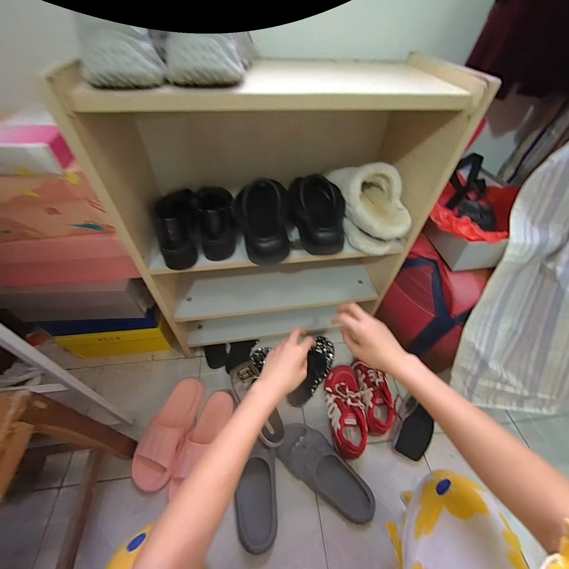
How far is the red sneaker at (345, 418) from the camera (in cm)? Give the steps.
Edges: (337, 365), (355, 459)
Actual span parallel to the image plane ~ 26.4 cm
Span in pixels = sqrt((355 - 337)**2 + (459 - 365)**2) = 96 px
Focal length ~ 260 px
Distance = focal length * actual span / span in pixels = 260 * 26.4 / 96 = 71.5 cm
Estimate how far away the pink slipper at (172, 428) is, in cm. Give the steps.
Edges: (191, 378), (140, 491)
Actual span parallel to the image plane ~ 33.1 cm
Span in pixels = sqrt((191 - 140)**2 + (491 - 378)**2) = 124 px
Distance = focal length * actual span / span in pixels = 260 * 33.1 / 124 = 69.4 cm
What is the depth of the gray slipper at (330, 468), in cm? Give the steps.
Edges: (284, 427), (369, 522)
Actual span parallel to the image plane ~ 31.4 cm
Span in pixels = sqrt((369 - 284)**2 + (522 - 427)**2) = 127 px
Distance = focal length * actual span / span in pixels = 260 * 31.4 / 127 = 64.3 cm
